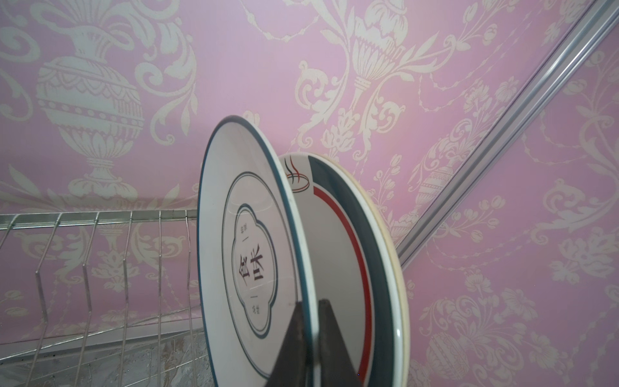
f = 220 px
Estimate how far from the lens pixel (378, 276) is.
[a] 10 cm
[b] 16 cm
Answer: [a] 10 cm
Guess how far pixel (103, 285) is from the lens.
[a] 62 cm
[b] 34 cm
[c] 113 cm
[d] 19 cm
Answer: [b] 34 cm
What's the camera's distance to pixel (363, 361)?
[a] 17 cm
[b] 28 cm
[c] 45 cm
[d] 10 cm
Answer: [d] 10 cm
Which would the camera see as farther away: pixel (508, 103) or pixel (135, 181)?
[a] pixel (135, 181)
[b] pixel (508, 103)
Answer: [b] pixel (508, 103)
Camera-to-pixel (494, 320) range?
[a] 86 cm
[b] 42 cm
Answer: [b] 42 cm
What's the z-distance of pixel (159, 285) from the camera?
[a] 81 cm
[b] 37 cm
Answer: [b] 37 cm
